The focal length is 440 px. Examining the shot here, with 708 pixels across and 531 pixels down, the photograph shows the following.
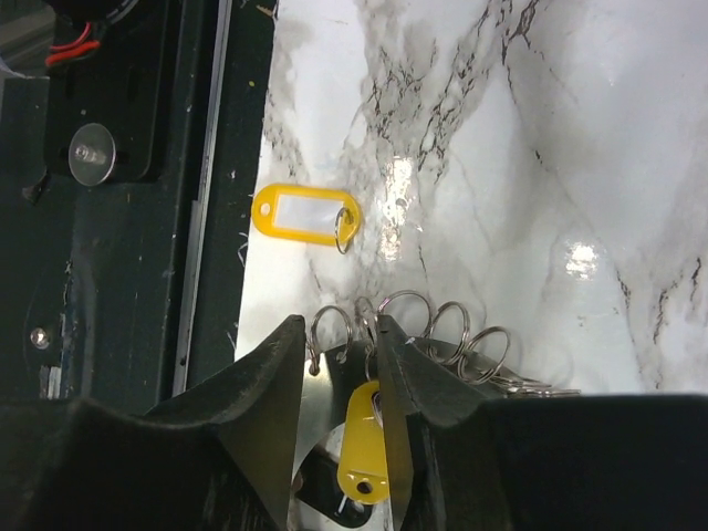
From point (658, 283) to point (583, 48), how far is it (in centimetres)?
8.3

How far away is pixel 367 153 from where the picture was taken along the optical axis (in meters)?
0.171

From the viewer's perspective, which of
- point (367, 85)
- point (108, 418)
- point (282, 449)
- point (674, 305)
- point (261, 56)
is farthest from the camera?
point (261, 56)

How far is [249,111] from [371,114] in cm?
6.8

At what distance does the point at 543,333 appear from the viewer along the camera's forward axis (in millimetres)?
150

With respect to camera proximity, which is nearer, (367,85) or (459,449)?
(459,449)

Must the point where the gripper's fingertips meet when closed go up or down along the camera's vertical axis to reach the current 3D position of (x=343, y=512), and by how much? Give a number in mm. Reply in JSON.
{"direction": "down", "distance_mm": 79}

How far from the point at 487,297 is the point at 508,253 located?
17 mm

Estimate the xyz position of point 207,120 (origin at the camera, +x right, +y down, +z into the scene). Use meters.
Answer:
(-0.073, -0.072, 0.210)

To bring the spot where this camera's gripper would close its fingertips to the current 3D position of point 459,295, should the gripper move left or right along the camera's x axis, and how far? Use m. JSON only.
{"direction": "right", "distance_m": 0.044}

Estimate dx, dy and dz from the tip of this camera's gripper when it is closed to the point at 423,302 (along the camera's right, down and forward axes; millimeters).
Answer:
(31, -7, 15)

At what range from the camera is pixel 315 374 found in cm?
17.3

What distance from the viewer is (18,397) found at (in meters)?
0.231

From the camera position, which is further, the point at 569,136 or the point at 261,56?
the point at 261,56

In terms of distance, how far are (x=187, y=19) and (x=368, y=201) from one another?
5.02 inches

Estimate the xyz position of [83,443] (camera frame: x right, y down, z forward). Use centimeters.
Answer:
(-2.2, 1.4, 3.4)

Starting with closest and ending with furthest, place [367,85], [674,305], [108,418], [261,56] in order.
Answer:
[108,418] → [674,305] → [367,85] → [261,56]

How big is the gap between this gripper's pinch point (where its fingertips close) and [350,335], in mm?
23

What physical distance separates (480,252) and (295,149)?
8.6 cm

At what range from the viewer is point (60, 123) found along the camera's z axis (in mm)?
214

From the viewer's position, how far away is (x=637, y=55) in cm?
14.1

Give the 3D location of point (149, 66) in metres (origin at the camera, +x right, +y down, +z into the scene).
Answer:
(-0.095, -0.092, 0.197)

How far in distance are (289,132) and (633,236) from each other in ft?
0.440

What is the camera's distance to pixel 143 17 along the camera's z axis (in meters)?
0.198

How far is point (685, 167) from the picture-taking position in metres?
0.137

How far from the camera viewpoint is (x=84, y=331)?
0.218m
